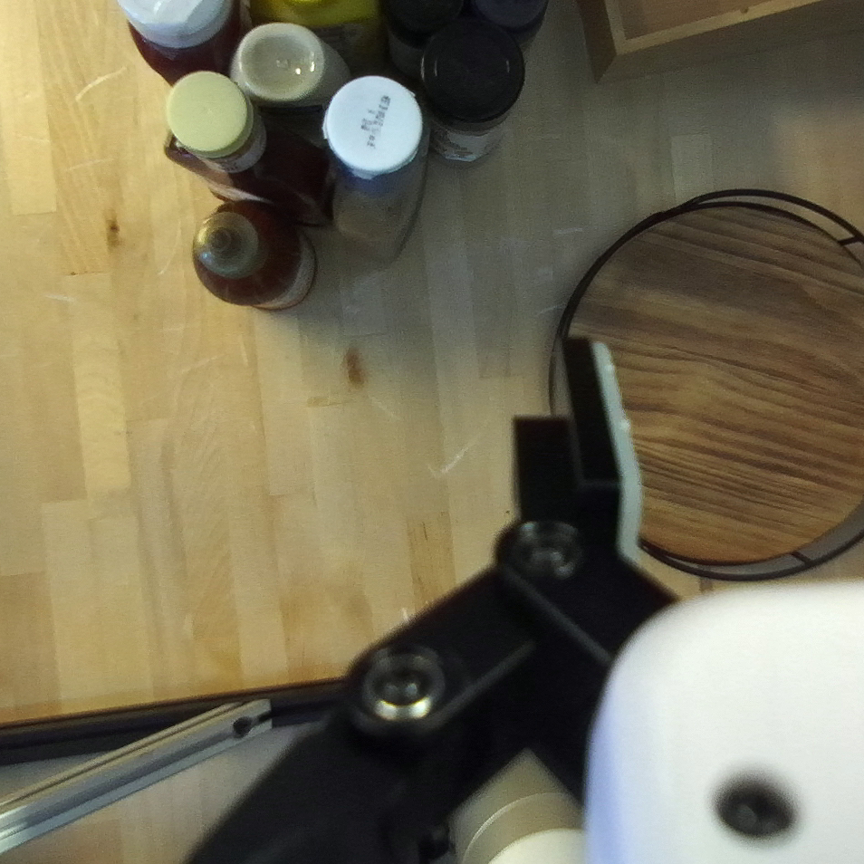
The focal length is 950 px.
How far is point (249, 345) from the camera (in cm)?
60.9
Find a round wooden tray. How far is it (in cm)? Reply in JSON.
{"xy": [733, 302], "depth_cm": 60.8}
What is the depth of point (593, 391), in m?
0.128
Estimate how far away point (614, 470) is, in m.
0.112
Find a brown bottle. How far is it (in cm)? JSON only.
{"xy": [255, 264], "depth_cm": 46.6}
